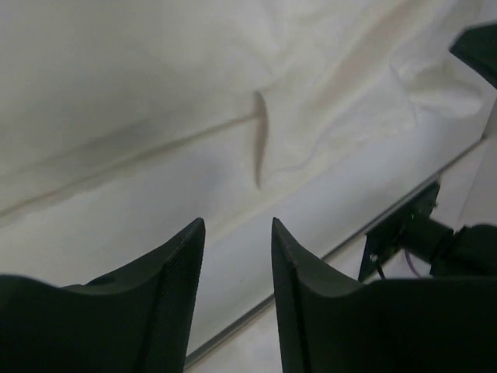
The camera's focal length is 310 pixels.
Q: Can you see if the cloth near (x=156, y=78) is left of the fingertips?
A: Yes.
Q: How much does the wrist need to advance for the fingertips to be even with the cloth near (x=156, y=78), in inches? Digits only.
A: 2.3
